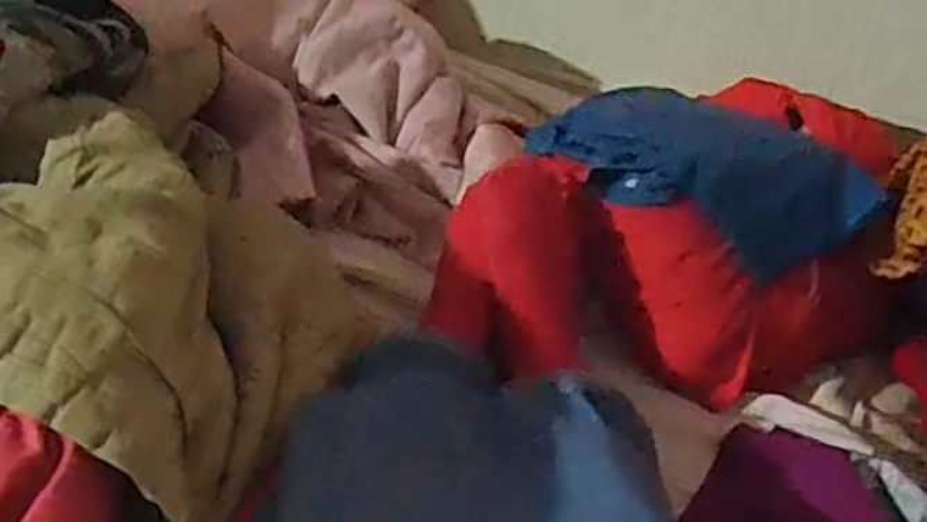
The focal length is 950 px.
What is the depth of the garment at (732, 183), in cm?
83.4
